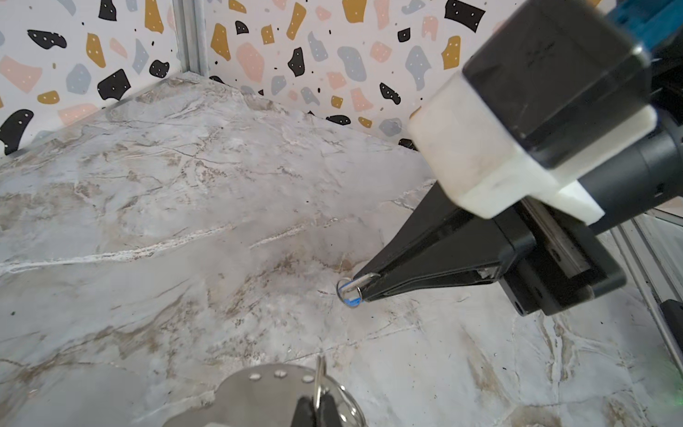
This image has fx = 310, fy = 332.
I'm trying to figure out if the point at column 599, row 320 or the point at column 563, row 404 is closer to the camera. Which? Answer: the point at column 563, row 404
How much more depth does the point at column 663, row 345 have than the point at column 517, row 386 (mm)? Answer: 75 mm
the depth at the point at column 150, row 187 (mm)? Answer: 329 mm
I'd like the distance from the camera to the point at column 368, row 172. Measure in mm. Answer: 446 mm
Checking: how far is the point at column 121, row 263 from my camera right now (mm)? Answer: 255 mm
